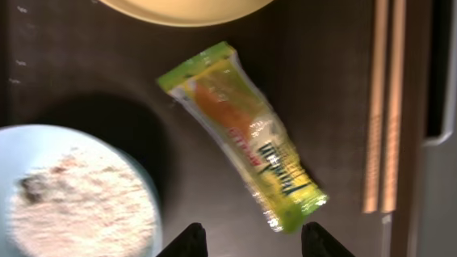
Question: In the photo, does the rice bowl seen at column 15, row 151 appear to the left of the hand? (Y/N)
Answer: Y

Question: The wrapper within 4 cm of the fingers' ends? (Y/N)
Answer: N

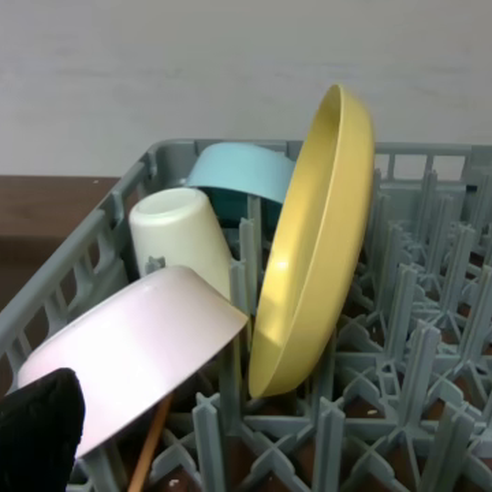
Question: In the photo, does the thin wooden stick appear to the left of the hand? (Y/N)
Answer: Y

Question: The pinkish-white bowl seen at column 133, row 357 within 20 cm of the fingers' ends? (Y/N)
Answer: Y

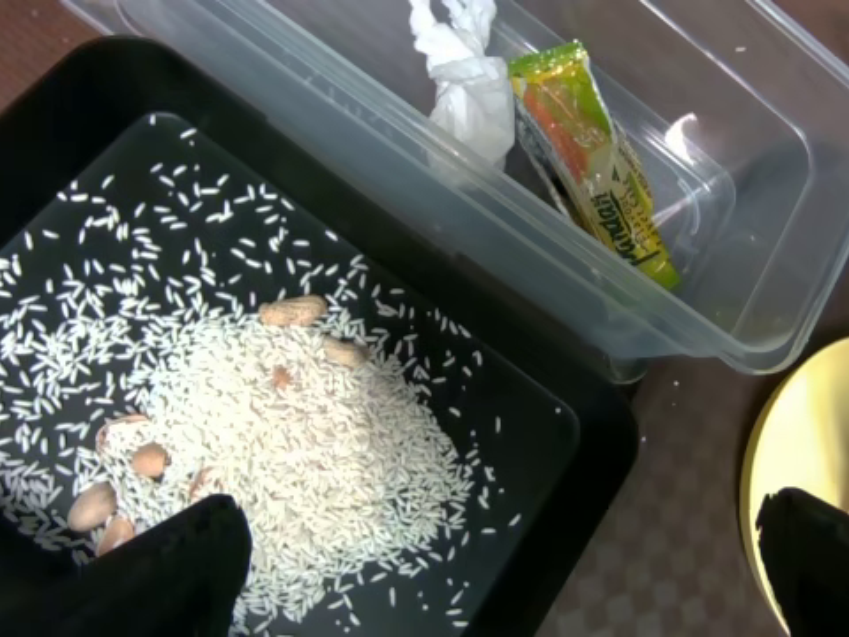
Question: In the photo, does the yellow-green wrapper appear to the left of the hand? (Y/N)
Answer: N

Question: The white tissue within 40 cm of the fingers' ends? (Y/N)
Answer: Y

